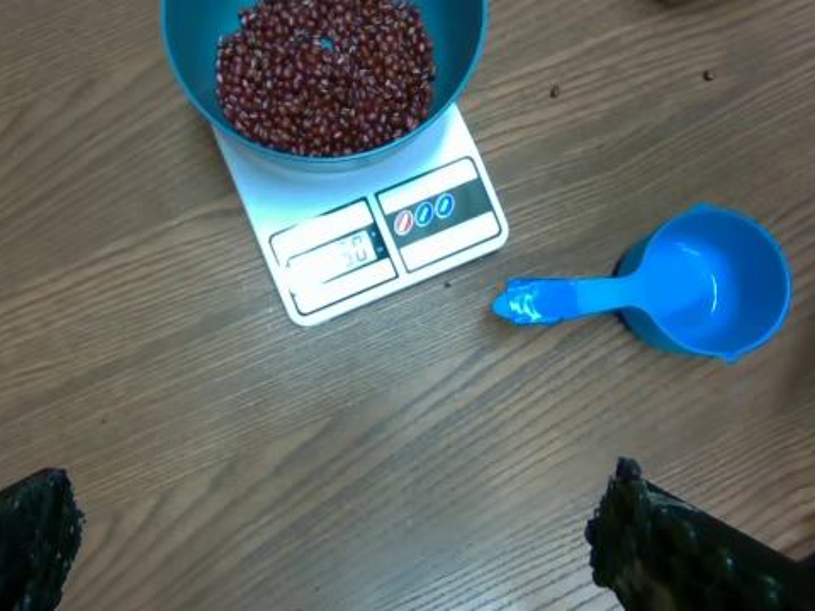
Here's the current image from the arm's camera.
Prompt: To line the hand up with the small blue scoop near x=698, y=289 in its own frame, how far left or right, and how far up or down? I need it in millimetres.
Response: 234 right, 78 down

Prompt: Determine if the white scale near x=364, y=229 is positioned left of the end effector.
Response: no

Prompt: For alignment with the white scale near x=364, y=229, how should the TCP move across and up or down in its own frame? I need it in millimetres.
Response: 10 right, 39 down

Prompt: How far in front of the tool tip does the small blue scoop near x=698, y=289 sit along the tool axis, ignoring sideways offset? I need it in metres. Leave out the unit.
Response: 0.263

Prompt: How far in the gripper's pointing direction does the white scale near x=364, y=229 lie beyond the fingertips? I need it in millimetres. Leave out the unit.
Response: 268

